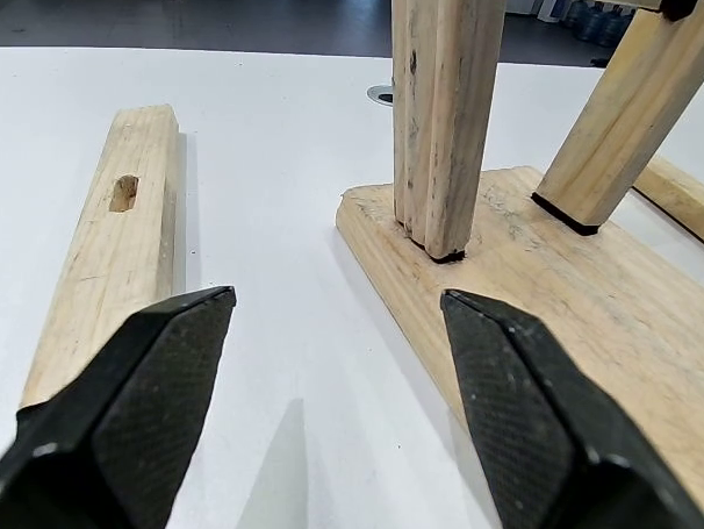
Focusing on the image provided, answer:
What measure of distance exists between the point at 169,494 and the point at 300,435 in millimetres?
64

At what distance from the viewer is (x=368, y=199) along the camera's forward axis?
18.7 cm

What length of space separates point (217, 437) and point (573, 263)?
0.17 m

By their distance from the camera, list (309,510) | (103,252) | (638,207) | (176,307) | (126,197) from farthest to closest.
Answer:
(638,207)
(126,197)
(103,252)
(309,510)
(176,307)

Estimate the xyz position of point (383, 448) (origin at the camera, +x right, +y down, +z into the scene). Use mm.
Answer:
(12, 66, 124)

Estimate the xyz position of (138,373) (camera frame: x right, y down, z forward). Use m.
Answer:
(-0.035, 0.018, 0.057)

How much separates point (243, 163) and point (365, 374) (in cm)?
17.5

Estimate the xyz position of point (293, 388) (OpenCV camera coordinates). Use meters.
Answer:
(-0.023, 0.049, 0.136)

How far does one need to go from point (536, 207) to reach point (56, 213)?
268mm

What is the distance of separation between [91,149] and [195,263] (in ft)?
0.45

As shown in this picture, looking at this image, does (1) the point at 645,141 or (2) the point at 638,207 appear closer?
(1) the point at 645,141

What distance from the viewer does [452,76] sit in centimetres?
12.4

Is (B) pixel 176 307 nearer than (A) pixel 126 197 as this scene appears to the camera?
Yes

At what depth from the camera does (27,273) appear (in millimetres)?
159

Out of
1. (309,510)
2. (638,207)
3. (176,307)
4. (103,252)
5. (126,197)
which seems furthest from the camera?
(638,207)

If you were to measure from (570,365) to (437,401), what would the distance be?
0.09m

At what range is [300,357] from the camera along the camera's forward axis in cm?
14.6

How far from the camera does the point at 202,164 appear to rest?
23.9 cm

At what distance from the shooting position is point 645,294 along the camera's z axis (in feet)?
0.54

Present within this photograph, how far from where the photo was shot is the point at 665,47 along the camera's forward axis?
0.507ft

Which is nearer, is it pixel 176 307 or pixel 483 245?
pixel 176 307

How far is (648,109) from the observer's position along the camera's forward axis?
16.4cm

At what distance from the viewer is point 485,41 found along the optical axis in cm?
12.1
